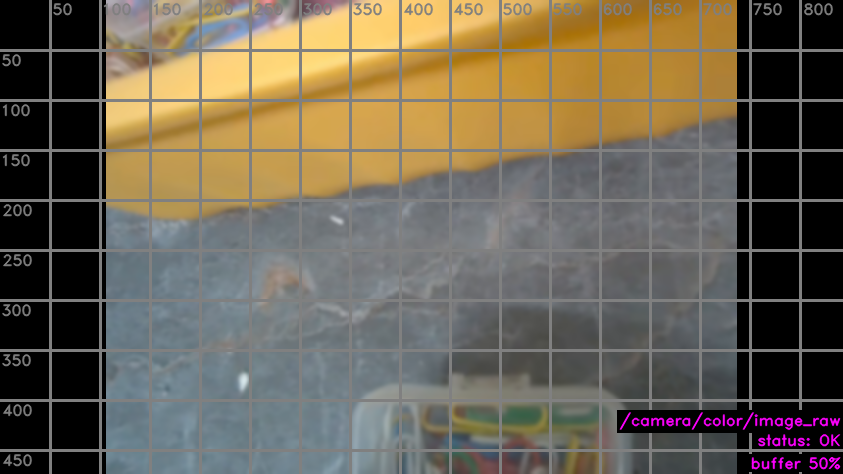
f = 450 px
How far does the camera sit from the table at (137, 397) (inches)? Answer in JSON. {"estimate_in": 6.4}
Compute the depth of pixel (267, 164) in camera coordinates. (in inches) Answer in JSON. {"estimate_in": 4.3}
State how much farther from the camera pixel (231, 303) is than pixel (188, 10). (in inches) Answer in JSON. {"estimate_in": 0.9}
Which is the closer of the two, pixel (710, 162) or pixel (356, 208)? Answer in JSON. {"estimate": "pixel (710, 162)"}
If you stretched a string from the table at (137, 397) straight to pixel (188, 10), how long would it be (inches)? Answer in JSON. {"estimate_in": 4.5}
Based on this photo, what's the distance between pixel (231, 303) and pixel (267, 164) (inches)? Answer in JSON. {"estimate_in": 2.5}
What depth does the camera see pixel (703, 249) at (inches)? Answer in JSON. {"estimate_in": 3.8}
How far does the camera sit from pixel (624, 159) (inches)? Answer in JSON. {"estimate_in": 4.4}
